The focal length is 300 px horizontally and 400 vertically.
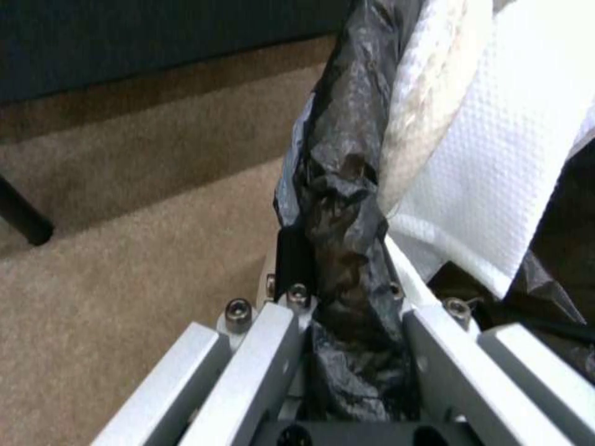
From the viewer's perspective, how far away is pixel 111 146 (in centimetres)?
42.8

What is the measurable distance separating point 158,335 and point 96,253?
0.11 meters

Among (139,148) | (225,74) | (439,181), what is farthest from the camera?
(225,74)

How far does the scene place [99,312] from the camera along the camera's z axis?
0.36m

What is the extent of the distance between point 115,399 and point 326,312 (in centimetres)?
34.5

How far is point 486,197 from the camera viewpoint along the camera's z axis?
0.529 feet

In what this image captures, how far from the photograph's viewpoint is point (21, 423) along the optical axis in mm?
309

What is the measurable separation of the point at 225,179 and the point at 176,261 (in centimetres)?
11.3

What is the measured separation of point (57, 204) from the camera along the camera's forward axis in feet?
1.27

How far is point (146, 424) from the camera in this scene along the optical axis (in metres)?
0.06

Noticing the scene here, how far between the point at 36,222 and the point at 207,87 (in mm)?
271

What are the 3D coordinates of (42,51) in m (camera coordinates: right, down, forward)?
(-0.177, -0.089, 0.209)

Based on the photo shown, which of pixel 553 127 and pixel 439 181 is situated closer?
pixel 553 127

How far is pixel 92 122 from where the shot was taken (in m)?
0.43

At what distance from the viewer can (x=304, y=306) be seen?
0.312 ft

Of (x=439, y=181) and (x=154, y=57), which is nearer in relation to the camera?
(x=439, y=181)

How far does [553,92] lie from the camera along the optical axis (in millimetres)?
129

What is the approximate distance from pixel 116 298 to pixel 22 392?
0.11 metres

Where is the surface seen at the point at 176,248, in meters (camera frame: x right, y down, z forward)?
(-0.160, 0.026, 0.400)

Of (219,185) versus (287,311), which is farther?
(219,185)

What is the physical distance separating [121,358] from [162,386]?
0.34 m

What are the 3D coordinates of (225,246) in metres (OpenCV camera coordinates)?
(-0.097, 0.025, 0.414)

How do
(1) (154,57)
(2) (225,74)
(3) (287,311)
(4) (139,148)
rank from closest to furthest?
(3) (287,311) → (1) (154,57) → (4) (139,148) → (2) (225,74)
